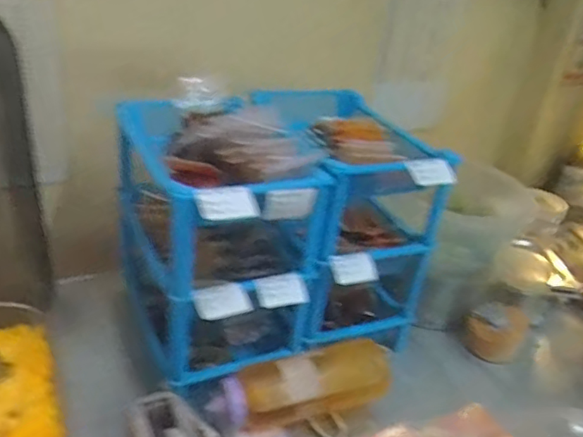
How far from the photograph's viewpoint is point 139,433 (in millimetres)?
604

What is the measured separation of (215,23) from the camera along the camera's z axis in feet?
3.266

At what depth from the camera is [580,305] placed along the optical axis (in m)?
0.902

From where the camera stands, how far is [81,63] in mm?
886

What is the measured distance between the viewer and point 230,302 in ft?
2.176

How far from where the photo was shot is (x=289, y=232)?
2.549 ft

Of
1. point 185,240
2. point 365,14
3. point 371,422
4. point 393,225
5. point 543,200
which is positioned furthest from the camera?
point 365,14

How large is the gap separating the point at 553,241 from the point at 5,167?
3.382 ft

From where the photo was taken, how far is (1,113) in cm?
81.1

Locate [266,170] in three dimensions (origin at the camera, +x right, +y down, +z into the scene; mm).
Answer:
(-29, -54, 629)

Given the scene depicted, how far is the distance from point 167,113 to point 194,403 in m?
0.412

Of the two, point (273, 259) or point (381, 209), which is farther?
point (381, 209)

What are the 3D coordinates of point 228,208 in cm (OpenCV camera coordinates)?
(-6.6, -1.1, 59.2)

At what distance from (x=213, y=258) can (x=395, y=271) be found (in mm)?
276

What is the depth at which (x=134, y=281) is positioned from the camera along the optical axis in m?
0.871

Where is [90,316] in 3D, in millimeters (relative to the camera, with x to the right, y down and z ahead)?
(-325, 159, 902)

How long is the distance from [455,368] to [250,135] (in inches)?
18.85

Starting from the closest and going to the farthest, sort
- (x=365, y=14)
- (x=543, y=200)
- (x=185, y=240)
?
(x=185, y=240), (x=543, y=200), (x=365, y=14)

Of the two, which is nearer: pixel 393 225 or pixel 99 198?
pixel 393 225

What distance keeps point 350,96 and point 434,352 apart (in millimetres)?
422

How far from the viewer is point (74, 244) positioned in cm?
94.8

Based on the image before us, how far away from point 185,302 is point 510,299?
511 millimetres

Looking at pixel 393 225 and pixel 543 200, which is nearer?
pixel 393 225
